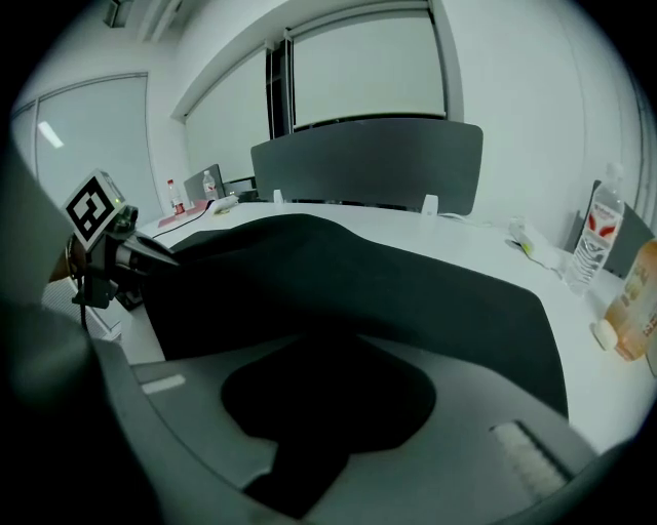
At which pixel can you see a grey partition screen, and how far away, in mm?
(370,159), 373 mm
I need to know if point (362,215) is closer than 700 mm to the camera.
Yes.
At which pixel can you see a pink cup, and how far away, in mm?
I don't see a pink cup.
